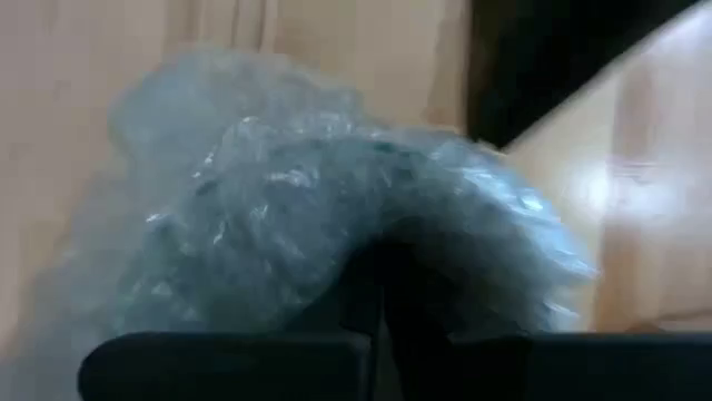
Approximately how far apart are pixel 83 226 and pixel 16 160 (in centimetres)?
2.9

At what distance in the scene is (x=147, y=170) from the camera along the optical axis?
11.2 centimetres

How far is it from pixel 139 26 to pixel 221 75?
0.097ft

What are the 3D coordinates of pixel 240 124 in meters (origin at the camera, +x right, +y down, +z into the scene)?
(-0.036, -0.024, 0.112)

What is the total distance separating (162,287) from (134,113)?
0.181ft

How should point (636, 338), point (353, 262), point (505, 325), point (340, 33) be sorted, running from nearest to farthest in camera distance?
point (636, 338), point (505, 325), point (353, 262), point (340, 33)

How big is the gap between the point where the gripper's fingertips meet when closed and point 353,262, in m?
0.024

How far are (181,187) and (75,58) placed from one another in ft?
0.170

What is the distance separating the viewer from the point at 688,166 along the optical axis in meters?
0.159

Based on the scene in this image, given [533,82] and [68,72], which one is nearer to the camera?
[533,82]

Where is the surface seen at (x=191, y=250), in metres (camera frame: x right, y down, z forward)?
(-0.050, 0.015, 0.110)

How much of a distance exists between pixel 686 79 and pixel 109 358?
0.214 meters

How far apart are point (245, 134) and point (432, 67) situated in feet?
0.233

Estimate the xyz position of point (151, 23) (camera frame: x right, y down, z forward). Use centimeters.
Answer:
(-6.5, -5.6, 11.3)

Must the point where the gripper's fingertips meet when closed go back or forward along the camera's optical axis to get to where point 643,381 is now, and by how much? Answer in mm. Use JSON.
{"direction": "back", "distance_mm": 73}

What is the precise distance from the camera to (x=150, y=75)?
11.3 cm

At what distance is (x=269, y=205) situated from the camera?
10.5 cm

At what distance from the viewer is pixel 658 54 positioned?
148mm

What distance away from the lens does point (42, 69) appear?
0.109 meters

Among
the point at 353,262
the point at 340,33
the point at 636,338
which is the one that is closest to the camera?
the point at 636,338

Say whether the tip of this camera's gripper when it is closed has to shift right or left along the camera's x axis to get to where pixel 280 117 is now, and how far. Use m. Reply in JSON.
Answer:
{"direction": "left", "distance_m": 0.034}

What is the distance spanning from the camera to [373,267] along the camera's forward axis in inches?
3.34

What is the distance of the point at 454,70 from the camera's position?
0.133m

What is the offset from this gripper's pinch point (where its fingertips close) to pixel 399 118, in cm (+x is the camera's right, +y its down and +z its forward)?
(0.5, -4.9, 2.2)

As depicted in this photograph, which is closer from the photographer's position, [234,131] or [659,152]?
[234,131]

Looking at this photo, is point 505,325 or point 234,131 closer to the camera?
point 505,325

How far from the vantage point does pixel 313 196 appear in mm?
102
